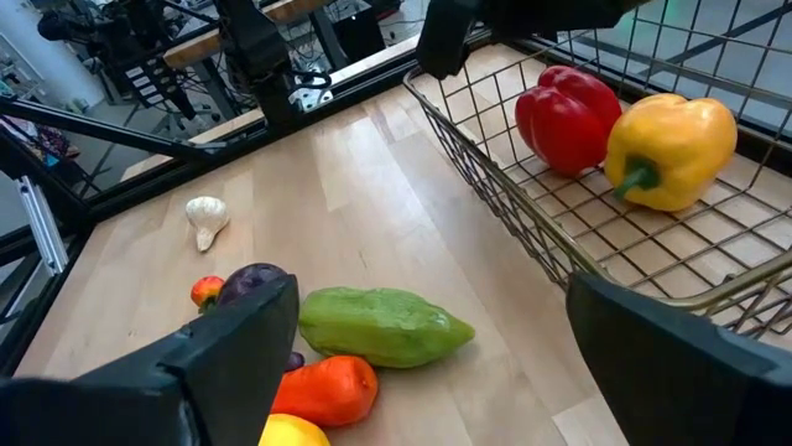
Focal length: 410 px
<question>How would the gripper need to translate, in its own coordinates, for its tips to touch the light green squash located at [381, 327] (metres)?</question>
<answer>The gripper-frame move from the fingertips to the light green squash located at [381, 327] is 0.019 meters to the left, 0.099 meters down and 0.127 meters forward.</answer>
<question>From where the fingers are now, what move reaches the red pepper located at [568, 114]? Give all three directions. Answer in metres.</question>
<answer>My fingers reach the red pepper located at [568, 114] once I move 0.134 meters to the right, 0.024 meters up and 0.251 meters forward.</answer>
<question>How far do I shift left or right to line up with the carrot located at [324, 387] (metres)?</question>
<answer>The side offset from the fingertips to the carrot located at [324, 387] works out to 0.055 meters to the left.</answer>
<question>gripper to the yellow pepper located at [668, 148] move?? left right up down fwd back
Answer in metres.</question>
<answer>From the current fingertip position, the yellow pepper located at [668, 148] is reached by moving 0.174 meters to the right, 0.009 meters up and 0.177 meters forward.</answer>
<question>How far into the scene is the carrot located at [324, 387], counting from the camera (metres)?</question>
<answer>Relative to the camera, the carrot located at [324, 387] sits at a depth of 0.252 meters.</answer>
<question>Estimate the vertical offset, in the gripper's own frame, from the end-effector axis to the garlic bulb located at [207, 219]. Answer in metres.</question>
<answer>The gripper's vertical error to the garlic bulb located at [207, 219], expressed in its own frame, is 0.107 meters down.</answer>
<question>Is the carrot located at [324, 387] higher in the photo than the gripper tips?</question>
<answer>No.</answer>
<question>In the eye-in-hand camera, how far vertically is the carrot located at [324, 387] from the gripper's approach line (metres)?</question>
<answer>In the gripper's frame, the carrot located at [324, 387] sits relative to its pointing line, up or down, at 0.127 meters down.</answer>
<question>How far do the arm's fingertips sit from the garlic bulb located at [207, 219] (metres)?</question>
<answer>From the end effector fingertips to the garlic bulb located at [207, 219] it is 0.436 meters.</answer>
